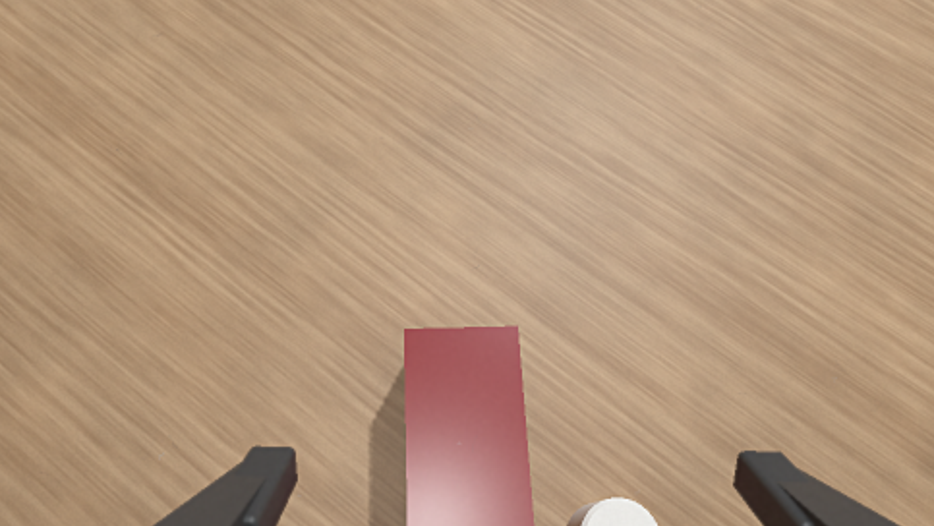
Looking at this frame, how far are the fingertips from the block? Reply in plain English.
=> approx 9.1 centimetres
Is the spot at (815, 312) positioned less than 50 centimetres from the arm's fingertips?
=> yes
